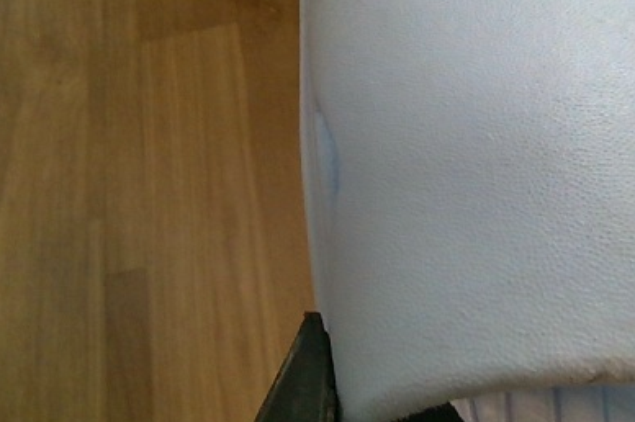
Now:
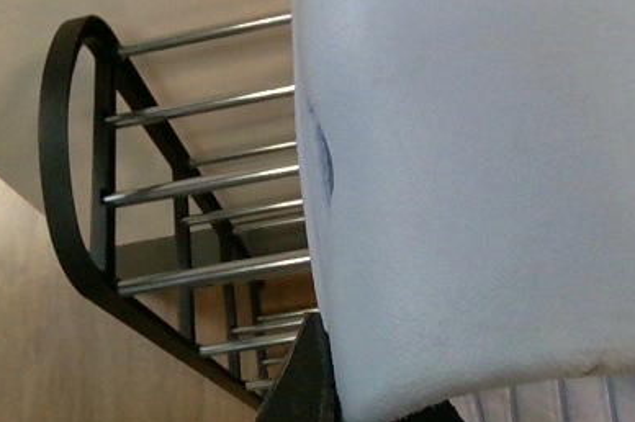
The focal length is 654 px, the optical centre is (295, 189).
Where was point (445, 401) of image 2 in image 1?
on the gripper
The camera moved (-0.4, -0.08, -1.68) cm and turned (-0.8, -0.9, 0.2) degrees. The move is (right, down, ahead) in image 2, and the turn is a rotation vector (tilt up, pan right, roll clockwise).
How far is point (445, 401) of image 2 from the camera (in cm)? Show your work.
Same point in image 1: it moves with the camera, so can't triangulate
Estimated depth ≈ 7.3 cm
